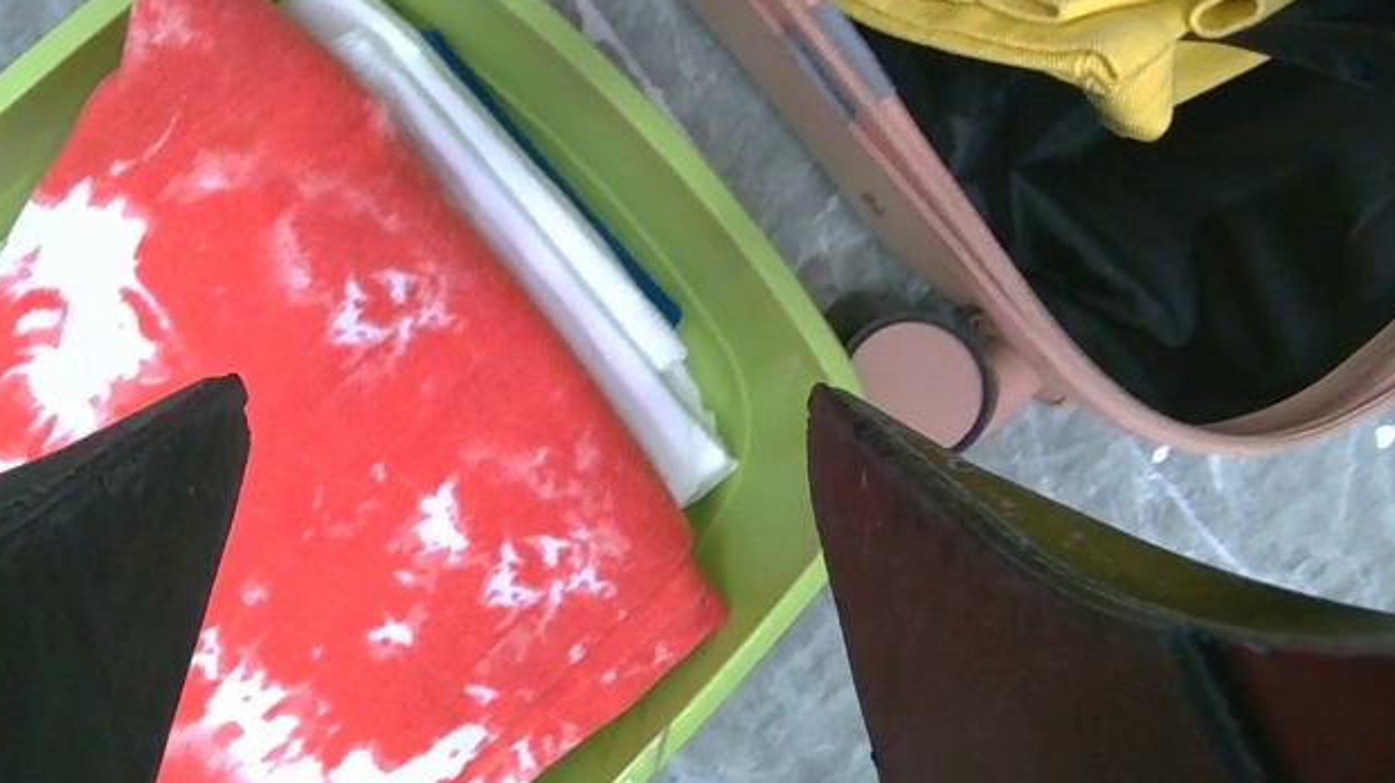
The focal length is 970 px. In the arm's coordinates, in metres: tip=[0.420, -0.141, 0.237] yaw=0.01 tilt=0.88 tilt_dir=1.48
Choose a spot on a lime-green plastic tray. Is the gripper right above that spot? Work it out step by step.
Lime-green plastic tray: pixel (739, 307)
Going straight down, the gripper lands at: (486, 337)
Error right in the picture ≈ 0.086 m
Error up in the picture ≈ 0.009 m
Picture right, in the arm's axes = (cos(yaw), sin(yaw)) = (cos(0.01), sin(0.01)) = (1.000, 0.010)
Picture up, in the arm's axes = (-sin(yaw), cos(yaw)) = (-0.010, 1.000)
Move = error right * picture right + error up * picture up = 0.086 * (1.000, 0.010) + 0.009 * (-0.010, 1.000) = (0.086, 0.010) m
Goal = tip + move = (0.420, -0.141) + (0.086, 0.010) = (0.506, -0.131) m
Distance to move = sqrt(0.086^2 + 0.010^2) = 0.087 m
Lined up (within 0.02 m)? 0.087 >= 0.02, so no
